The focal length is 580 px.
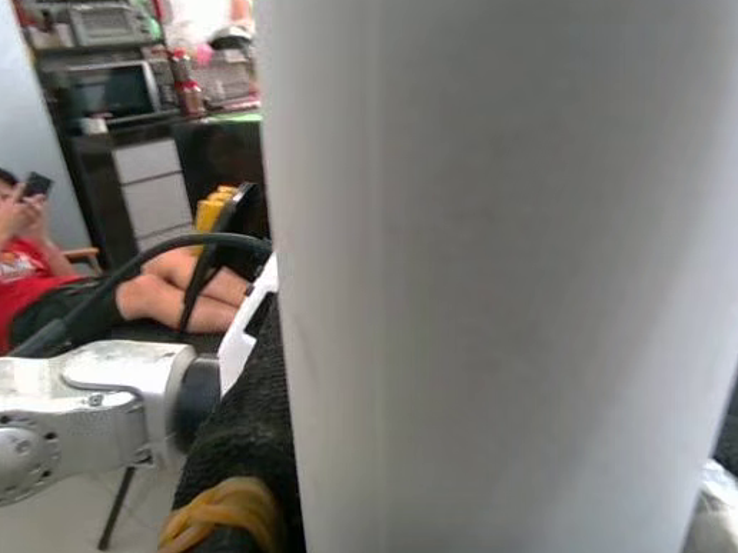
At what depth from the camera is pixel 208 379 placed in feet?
0.930

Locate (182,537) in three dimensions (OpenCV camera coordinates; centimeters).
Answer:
(-2.1, 3.0, 6.7)

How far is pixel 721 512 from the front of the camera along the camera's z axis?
64 millimetres

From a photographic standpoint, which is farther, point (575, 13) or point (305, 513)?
point (305, 513)

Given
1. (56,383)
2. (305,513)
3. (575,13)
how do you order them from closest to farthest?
(575,13), (305,513), (56,383)

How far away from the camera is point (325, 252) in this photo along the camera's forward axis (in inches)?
2.02

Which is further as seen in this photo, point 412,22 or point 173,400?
point 173,400

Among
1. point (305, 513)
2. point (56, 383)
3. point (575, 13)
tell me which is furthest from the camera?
point (56, 383)

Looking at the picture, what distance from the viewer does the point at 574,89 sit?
41mm

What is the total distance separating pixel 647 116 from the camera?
0.136 ft

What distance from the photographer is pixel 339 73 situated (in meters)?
0.045

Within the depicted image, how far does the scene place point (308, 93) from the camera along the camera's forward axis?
0.155 feet

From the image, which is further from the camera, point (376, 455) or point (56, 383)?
point (56, 383)

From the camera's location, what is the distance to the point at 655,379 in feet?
0.165

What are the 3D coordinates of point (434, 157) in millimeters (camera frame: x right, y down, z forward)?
(5, -9, 44)

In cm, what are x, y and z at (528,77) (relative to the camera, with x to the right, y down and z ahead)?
(1.1, -1.4, 4.1)

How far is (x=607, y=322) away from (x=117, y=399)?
264mm

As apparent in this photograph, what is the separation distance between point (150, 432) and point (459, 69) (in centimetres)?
27.6

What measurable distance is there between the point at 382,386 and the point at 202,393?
24.7 cm

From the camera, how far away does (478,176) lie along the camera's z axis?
4.4cm
